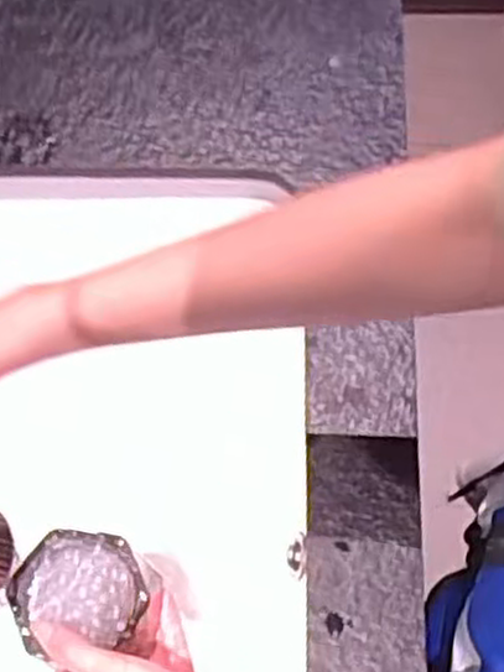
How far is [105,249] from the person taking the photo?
0.807 m

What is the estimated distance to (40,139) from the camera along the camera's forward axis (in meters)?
0.649

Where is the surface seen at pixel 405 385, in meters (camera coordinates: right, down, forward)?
(0.097, 0.032, 0.587)

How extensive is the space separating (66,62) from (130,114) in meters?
0.064

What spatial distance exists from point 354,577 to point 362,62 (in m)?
0.360

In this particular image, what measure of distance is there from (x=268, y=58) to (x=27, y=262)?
269mm

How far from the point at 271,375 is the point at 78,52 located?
0.266m

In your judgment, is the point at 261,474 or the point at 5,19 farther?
the point at 5,19

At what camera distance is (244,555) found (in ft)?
2.054

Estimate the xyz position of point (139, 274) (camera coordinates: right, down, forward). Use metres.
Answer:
(-0.048, -0.025, 0.408)

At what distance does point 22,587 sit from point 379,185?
0.995ft

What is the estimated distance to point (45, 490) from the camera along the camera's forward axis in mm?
719

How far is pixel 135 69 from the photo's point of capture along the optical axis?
67.2 centimetres

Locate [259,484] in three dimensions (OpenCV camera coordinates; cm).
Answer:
(0.5, 10.1, 62.1)

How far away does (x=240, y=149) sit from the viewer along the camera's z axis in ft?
2.130

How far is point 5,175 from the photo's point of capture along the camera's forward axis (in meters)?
0.644

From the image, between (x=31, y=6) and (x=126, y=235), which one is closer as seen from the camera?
(x=31, y=6)

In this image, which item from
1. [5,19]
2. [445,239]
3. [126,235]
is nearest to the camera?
[445,239]

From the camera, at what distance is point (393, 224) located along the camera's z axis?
1.199 ft

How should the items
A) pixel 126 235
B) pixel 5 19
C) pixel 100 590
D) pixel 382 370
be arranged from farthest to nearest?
1. pixel 126 235
2. pixel 5 19
3. pixel 382 370
4. pixel 100 590

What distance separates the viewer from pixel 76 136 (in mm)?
649

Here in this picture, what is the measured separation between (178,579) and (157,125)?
0.322 meters

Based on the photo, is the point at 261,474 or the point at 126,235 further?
the point at 126,235
